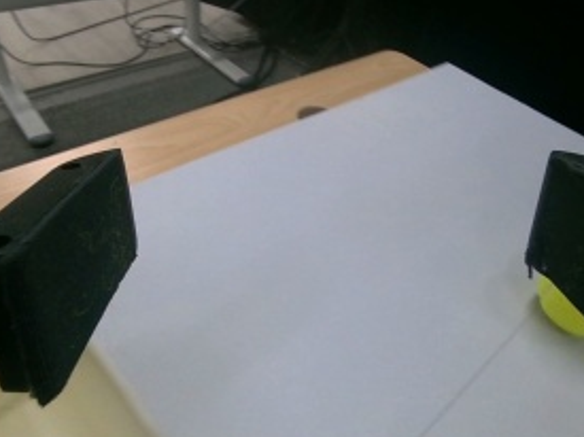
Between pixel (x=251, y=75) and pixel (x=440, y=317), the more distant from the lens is pixel (x=251, y=75).
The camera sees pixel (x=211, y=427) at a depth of 27 cm.
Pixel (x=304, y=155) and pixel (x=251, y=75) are 159 cm apart.
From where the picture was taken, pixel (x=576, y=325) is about 32 cm away.
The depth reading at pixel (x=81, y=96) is 170 cm.
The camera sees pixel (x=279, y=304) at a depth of 33 cm.
